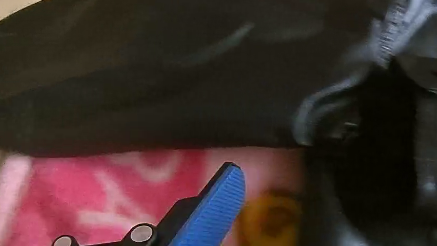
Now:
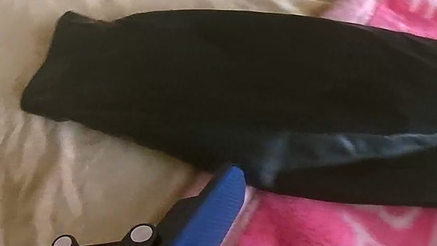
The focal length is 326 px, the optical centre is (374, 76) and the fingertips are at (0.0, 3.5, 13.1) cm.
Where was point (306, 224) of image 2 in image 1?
[57, 187]
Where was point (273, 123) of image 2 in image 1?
[41, 88]
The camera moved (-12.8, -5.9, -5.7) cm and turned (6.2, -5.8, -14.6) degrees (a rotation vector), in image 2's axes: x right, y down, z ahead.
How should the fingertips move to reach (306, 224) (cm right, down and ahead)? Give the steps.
Match in image 1: (57, 187)
Lens distortion: too large to triangulate
Depth by eye ≈ 17.3 cm
Right of the camera ≈ -4.0 cm
Down from the camera ≈ 8.6 cm
From the fingertips = (right, down, depth) − fingertips = (-4.0, 8.6, 17.3) − (0.0, 3.5, 13.1) = (-4.0, 5.1, 4.2) cm
Between the fingers? no
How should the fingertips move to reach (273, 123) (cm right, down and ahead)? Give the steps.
Match in image 1: (41, 88)
Lens distortion: too large to triangulate
Depth by eye ≈ 19.9 cm
Right of the camera ≈ -6.4 cm
Down from the camera ≈ 2.9 cm
From the fingertips = (right, down, depth) − fingertips = (-6.4, 2.9, 19.9) − (0.0, 3.5, 13.1) = (-6.4, -0.6, 6.8) cm
Between the fingers? no
